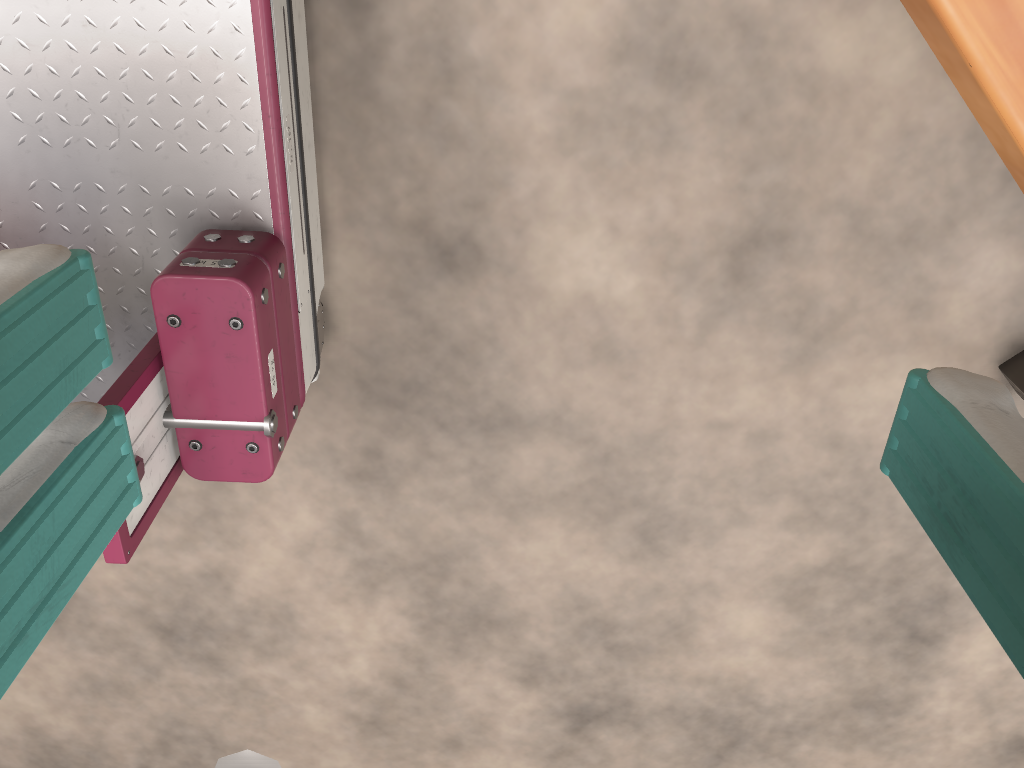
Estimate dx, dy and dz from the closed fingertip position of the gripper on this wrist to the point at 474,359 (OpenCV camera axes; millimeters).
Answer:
(-64, -45, 1328)

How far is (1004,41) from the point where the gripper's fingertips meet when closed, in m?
0.477

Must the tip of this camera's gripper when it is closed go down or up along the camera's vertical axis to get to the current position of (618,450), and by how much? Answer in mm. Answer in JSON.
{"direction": "down", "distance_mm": 119}

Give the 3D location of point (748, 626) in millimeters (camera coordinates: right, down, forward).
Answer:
(491, 503, 1766)

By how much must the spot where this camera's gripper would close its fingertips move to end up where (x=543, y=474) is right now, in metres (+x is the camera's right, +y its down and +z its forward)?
(0.059, 0.166, 1.447)

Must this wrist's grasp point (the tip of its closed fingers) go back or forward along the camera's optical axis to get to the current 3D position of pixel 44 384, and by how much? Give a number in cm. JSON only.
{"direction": "back", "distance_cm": 2.1}

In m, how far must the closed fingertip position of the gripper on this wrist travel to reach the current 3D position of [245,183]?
1.026

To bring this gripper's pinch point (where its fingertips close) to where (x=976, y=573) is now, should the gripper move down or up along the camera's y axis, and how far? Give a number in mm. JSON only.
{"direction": "down", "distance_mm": 22}

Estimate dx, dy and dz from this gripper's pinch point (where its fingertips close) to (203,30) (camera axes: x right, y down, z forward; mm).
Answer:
(-355, -410, 847)

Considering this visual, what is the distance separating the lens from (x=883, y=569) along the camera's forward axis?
1.684 meters

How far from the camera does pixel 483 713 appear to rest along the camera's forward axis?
190.8 centimetres

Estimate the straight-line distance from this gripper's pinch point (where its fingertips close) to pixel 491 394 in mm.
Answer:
1363

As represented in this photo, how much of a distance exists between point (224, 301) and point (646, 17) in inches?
27.48

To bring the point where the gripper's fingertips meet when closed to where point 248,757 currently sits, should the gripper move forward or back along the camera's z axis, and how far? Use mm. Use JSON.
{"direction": "back", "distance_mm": 108}

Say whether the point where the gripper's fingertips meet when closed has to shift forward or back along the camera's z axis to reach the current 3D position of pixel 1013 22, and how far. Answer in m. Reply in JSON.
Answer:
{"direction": "forward", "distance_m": 0.335}

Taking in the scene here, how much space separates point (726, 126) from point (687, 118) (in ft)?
0.197

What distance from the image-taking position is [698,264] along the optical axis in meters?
1.370

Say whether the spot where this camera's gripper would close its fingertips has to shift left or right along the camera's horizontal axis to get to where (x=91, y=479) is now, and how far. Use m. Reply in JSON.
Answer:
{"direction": "left", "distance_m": 0.061}

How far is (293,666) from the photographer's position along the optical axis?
184.1 centimetres

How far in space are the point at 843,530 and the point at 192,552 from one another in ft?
4.173
